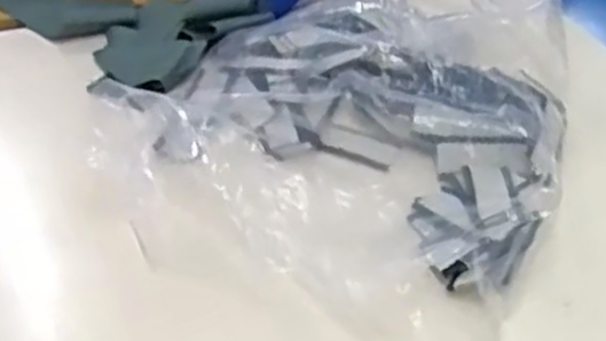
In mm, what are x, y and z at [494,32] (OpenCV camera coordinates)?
(126, -90, 533)

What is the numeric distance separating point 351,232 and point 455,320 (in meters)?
0.068

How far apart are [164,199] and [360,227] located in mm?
104

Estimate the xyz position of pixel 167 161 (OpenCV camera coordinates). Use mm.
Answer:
(-75, -5, 466)

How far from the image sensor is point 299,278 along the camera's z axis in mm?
393

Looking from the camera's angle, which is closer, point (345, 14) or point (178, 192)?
point (178, 192)

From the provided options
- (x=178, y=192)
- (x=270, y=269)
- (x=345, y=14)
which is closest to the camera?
(x=270, y=269)

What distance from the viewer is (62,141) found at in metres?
0.479

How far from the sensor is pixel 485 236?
0.410m

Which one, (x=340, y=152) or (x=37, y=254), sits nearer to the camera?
(x=37, y=254)

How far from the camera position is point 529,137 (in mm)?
463

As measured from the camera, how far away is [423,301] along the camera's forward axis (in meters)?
0.400

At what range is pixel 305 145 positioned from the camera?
0.479 metres

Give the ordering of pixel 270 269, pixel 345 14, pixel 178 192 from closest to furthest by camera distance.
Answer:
pixel 270 269 → pixel 178 192 → pixel 345 14

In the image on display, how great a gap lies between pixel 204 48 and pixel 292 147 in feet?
0.334

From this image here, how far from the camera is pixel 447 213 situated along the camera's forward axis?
42.8 centimetres

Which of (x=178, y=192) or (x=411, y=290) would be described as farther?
(x=178, y=192)

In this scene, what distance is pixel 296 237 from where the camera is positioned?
415 mm

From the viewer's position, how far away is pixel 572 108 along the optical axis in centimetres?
53.4

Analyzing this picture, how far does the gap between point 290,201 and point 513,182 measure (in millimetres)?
125

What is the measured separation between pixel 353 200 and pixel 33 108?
0.685 feet

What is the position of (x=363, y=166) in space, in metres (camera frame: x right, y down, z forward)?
(0.035, -0.002, 0.473)
